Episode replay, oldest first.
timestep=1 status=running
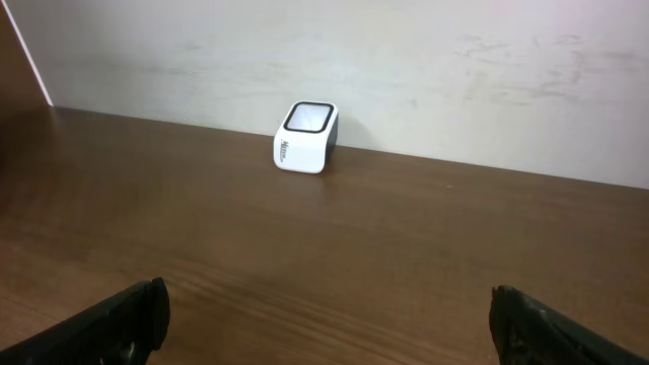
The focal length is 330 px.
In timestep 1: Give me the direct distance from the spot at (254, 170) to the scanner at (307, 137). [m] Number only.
0.109
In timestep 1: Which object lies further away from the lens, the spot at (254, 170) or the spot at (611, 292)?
spot at (254, 170)
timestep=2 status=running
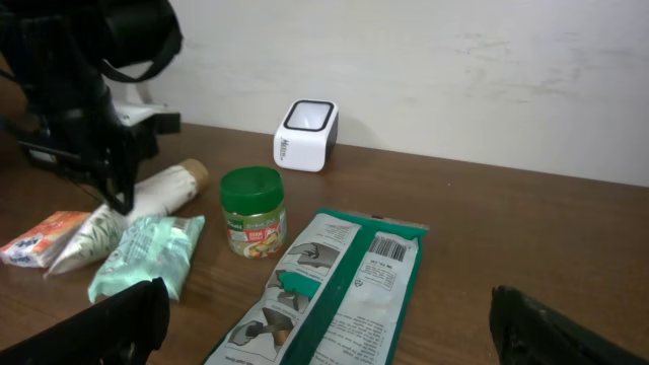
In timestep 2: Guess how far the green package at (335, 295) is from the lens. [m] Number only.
0.299
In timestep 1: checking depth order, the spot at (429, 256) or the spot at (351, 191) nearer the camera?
spot at (429, 256)
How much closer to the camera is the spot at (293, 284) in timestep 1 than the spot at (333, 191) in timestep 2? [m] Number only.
0.159
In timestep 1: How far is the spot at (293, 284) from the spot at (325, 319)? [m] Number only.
0.054
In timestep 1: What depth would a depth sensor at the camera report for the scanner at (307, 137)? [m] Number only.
0.534
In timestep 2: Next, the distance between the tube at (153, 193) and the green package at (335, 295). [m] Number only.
0.244
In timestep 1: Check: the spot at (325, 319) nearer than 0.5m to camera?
Yes.
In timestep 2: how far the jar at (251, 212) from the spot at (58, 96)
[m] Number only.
0.186
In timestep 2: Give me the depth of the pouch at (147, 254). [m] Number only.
0.321
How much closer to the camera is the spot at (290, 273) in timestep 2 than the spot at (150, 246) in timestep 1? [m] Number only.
0.074
